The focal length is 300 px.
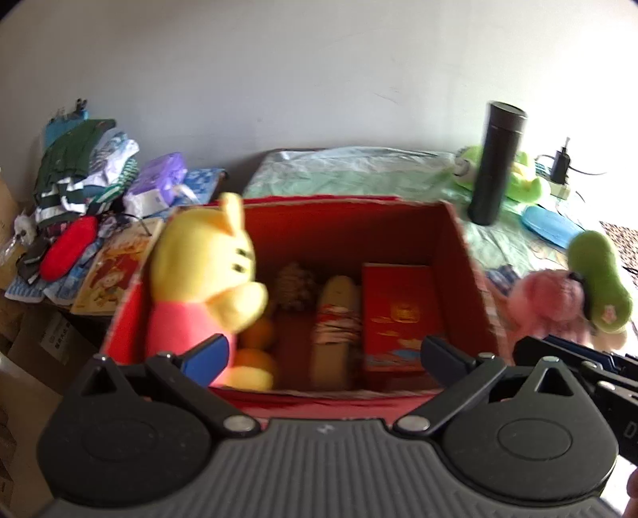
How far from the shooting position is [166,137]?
26.30 inches

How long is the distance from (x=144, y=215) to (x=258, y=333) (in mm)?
418

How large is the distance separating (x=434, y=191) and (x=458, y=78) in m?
0.279

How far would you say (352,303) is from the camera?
318 millimetres

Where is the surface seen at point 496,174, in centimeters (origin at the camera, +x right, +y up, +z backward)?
(25.9, 14.1, -39.3)

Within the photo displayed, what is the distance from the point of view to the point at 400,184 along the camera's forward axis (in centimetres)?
54.3

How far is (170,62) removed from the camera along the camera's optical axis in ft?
1.685

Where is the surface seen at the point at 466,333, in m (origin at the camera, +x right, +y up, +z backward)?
(0.118, -0.059, -0.232)

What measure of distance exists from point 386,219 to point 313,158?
380 mm

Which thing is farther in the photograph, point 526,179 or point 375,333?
point 526,179

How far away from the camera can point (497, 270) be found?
37.3cm

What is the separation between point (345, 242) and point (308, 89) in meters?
0.444

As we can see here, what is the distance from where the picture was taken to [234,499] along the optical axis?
0.120 feet

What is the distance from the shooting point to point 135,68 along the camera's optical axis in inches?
20.14

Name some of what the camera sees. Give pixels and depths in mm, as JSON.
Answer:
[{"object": "red box", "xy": [457, 255], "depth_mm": 257}, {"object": "yellow plush", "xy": [208, 279], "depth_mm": 216}, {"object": "bed", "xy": [359, 171], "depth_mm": 579}]

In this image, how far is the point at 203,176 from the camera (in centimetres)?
62.5

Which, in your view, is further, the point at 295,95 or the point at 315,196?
the point at 295,95

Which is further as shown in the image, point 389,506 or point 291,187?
point 291,187
